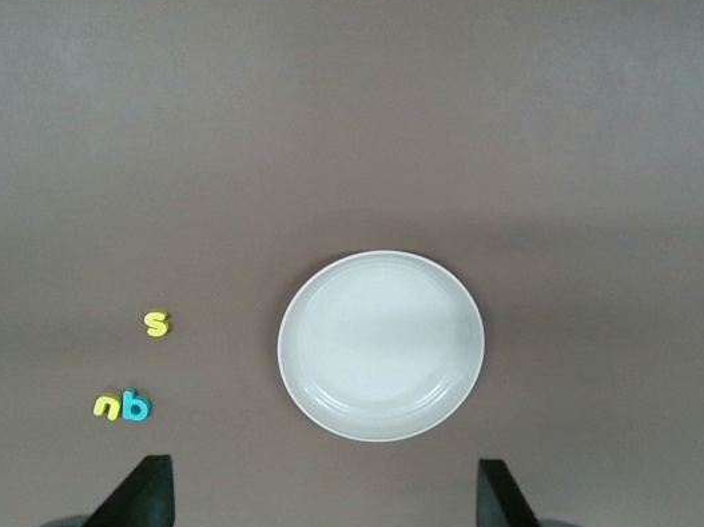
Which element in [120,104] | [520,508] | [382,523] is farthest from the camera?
[382,523]

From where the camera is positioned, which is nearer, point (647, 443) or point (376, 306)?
point (376, 306)

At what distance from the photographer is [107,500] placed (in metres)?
0.122

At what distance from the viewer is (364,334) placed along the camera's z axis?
1.661 feet

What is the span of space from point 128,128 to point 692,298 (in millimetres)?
562

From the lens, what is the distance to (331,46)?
447mm

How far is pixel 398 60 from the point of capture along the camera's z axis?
1.480 feet

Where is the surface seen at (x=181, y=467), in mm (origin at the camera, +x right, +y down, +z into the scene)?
(-181, 216, 541)

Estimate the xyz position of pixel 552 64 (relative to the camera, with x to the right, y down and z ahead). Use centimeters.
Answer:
(17.7, -17.5, 45.5)

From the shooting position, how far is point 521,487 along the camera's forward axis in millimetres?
558

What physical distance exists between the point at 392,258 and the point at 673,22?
322mm

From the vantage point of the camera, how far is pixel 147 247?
48.4 cm

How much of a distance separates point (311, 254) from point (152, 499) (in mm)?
362

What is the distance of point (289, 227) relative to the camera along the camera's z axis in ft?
1.584

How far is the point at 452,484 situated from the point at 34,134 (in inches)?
21.07

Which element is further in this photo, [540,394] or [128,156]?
[540,394]

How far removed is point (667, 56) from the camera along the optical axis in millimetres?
456

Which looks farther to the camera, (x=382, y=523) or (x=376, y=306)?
(x=382, y=523)

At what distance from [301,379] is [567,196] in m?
0.309

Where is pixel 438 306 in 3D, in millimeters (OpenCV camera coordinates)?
(84, 42, 500)

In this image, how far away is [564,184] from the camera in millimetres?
480

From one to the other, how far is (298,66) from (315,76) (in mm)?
17

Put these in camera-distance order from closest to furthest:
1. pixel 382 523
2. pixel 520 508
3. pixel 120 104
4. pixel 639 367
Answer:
pixel 520 508 → pixel 120 104 → pixel 639 367 → pixel 382 523
